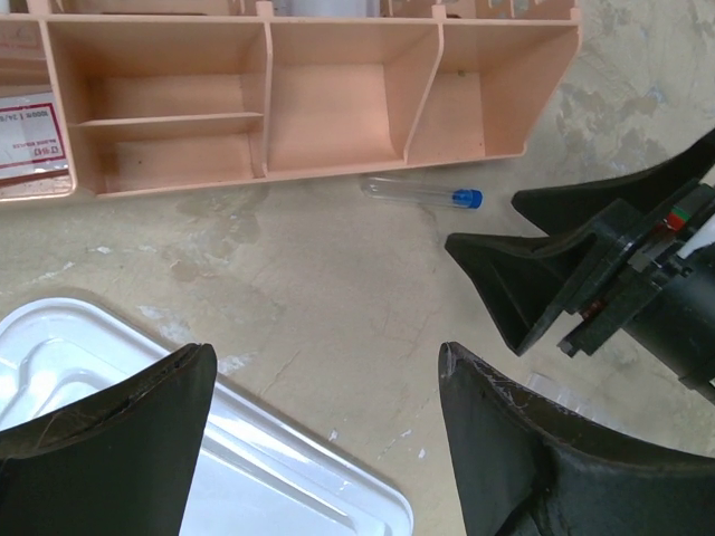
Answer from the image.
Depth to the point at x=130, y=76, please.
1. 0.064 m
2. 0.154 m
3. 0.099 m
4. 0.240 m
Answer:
4
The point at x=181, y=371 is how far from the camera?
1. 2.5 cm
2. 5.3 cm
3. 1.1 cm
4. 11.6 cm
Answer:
4
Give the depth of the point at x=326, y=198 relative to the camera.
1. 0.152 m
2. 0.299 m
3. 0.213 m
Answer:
2
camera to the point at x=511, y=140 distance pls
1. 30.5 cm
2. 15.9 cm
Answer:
1
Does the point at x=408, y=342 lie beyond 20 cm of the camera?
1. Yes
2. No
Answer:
1
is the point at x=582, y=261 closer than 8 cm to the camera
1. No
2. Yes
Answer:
1
